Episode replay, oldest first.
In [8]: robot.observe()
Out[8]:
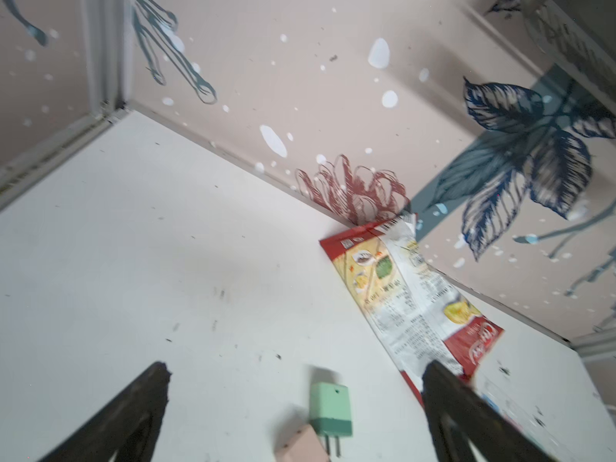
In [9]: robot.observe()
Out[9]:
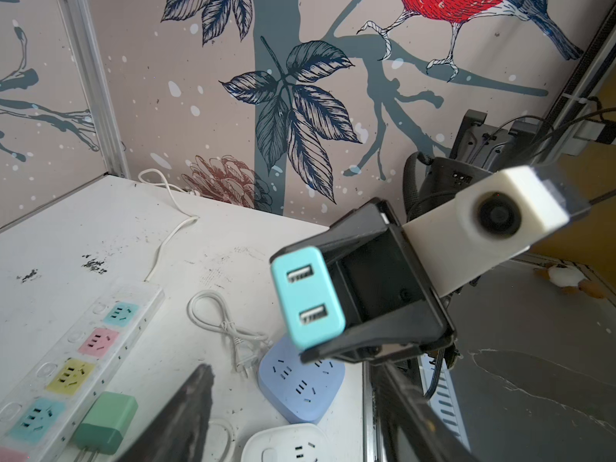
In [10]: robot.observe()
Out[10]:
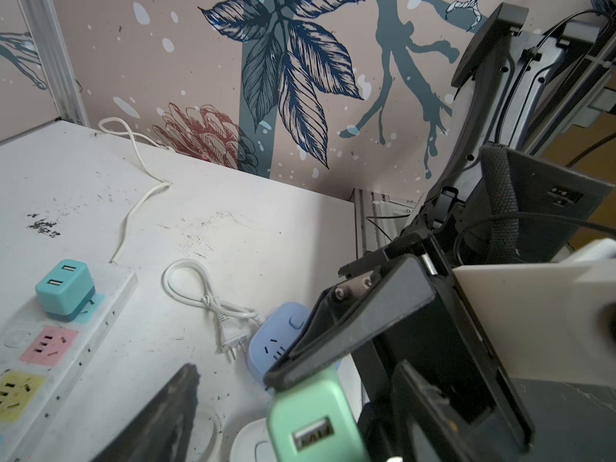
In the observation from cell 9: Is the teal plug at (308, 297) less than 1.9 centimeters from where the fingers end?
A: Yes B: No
B
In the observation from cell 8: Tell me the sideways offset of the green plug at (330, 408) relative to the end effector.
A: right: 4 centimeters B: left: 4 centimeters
A
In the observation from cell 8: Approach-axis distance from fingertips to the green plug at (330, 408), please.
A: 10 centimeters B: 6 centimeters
A
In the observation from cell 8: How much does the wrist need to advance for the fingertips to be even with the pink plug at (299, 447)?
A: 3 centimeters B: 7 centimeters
B
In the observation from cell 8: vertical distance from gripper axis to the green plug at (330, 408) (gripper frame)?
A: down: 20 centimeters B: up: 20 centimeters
A
